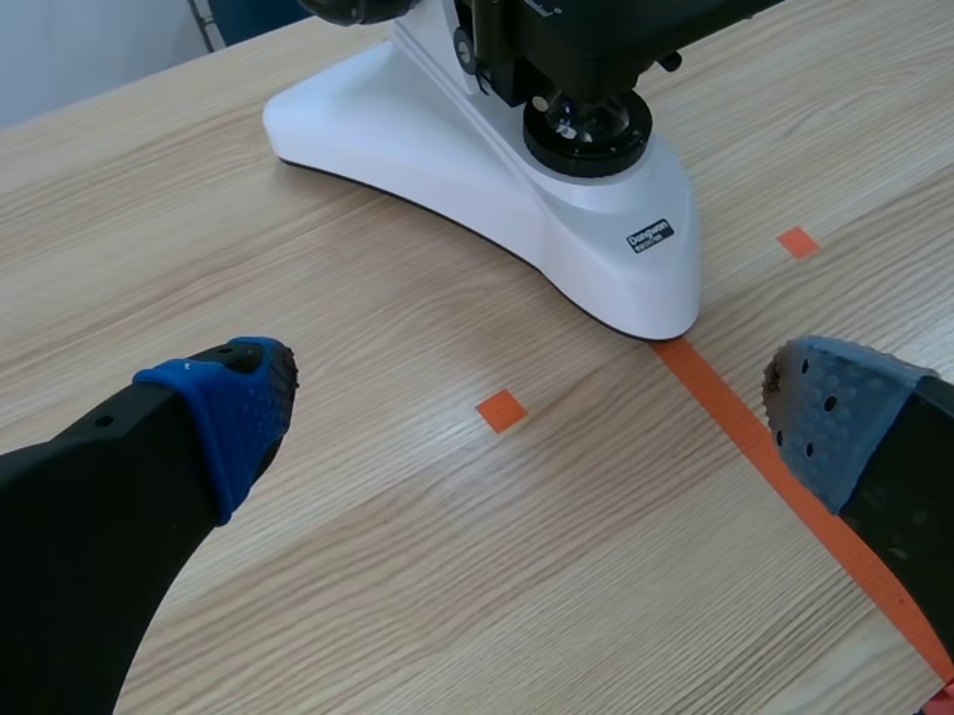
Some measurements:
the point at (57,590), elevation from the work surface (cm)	21.7
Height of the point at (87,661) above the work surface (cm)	20.9
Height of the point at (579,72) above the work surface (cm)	16.5
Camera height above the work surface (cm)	28.2
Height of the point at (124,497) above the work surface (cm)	21.2
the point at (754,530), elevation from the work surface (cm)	0.0
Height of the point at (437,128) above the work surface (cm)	6.5
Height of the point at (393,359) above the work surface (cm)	0.0
